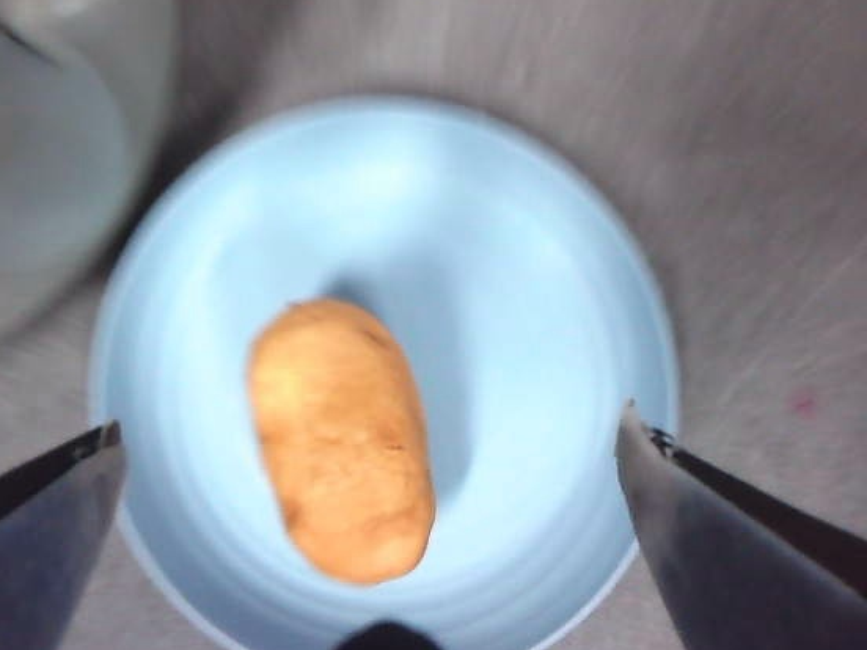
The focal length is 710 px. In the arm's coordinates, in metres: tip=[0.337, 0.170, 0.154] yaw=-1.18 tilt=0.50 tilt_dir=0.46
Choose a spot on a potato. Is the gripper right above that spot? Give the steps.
Potato: pixel (338, 415)
Going straight down, the gripper lands at: (384, 424)
Offset right in the image ≈ -0.013 m
Offset up in the image ≈ 0.002 m
Image right, in the arm's axes = (cos(yaw), sin(yaw)) = (cos(-1.18), sin(-1.18)) = (0.381, -0.925)
Image up, in the arm's axes = (-sin(yaw), cos(yaw)) = (0.925, 0.381)
Move = offset right · image right + offset up · image up = -0.013 · (0.381, -0.925) + 0.002 · (0.925, 0.381) = (-0.003, 0.013) m
Goal = tip + move = (0.337, 0.170) + (-0.003, 0.013) = (0.334, 0.183) m
Distance to move = √((-0.003)² + 0.013²) = 0.013 m
Lined up (within 0.02 m)? 0.013 < 0.02, so yes
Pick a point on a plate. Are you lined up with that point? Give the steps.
Plate: pixel (418, 211)
Going straight down, the gripper lands at: (384, 424)
Offset right in the image ≈ 0.012 m
Offset up in the image ≈ 0.076 m
Image right, in the arm's axes = (cos(yaw), sin(yaw)) = (cos(-1.18), sin(-1.18)) = (0.381, -0.925)
Image up, in the arm's axes = (-sin(yaw), cos(yaw)) = (0.925, 0.381)
Move = offset right · image right + offset up · image up = 0.012 · (0.381, -0.925) + 0.076 · (0.925, 0.381) = (0.075, 0.018) m
Goal = tip + move = (0.337, 0.170) + (0.075, 0.018) = (0.412, 0.188) m
Distance to move = √(0.075² + 0.018²) = 0.077 m
Lined up (within 0.02 m)? 0.077 ≥ 0.02, so no
